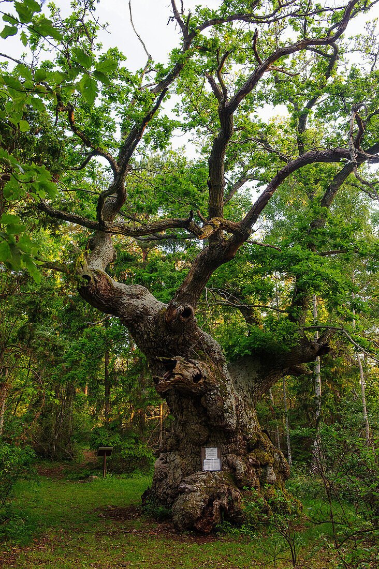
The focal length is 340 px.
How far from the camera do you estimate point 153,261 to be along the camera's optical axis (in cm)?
1005

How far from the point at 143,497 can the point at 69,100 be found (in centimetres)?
822

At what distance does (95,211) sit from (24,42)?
22.8 feet

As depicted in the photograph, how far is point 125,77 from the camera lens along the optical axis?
21.8 ft

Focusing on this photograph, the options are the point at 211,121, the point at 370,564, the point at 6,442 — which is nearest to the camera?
the point at 370,564

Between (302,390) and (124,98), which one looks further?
(302,390)

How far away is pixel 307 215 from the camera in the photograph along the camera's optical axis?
27.8 ft

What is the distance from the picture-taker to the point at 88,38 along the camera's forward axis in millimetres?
6449

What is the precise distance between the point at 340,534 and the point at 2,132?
5.51 metres

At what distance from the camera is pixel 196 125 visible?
331 inches

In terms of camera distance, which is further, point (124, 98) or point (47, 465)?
point (47, 465)

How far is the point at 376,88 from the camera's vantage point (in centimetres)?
768

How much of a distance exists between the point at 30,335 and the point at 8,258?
222 inches

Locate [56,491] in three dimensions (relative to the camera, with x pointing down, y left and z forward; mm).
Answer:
(5815, 3734, 9609)

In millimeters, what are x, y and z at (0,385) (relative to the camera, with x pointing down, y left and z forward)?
(1577, 2963, 5352)

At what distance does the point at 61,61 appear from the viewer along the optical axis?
6641mm

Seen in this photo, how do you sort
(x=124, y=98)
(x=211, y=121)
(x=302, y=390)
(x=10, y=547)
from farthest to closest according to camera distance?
(x=302, y=390) > (x=211, y=121) > (x=124, y=98) > (x=10, y=547)

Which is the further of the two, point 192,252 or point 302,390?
point 302,390

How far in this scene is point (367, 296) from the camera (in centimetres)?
1686

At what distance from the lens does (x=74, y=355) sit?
28.1 feet

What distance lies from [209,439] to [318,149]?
6763 millimetres

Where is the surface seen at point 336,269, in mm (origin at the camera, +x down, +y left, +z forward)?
(-327, -3139, 7309)

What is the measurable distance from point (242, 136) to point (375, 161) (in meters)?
3.56
